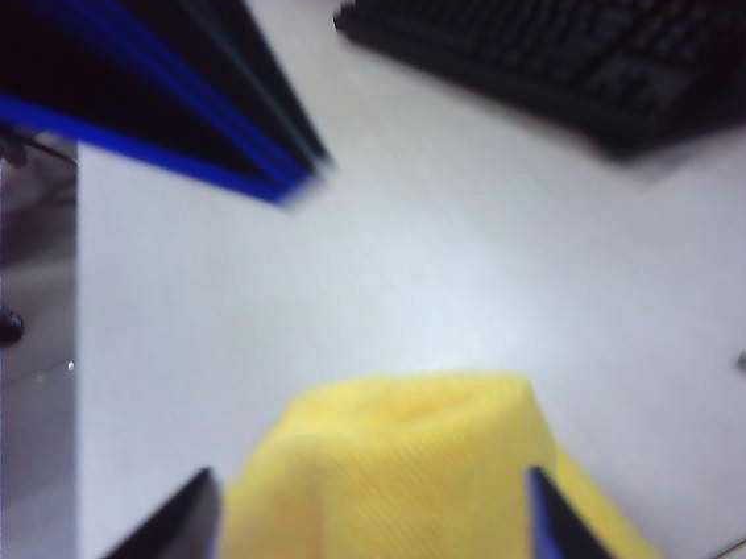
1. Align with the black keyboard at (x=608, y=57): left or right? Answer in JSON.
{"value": "right"}
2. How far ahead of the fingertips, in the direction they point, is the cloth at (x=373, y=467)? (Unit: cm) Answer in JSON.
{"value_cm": 4.7}
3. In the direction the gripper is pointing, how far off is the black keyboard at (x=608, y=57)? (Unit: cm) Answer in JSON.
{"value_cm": 40.2}
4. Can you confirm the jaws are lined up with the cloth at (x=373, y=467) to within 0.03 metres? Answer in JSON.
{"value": false}
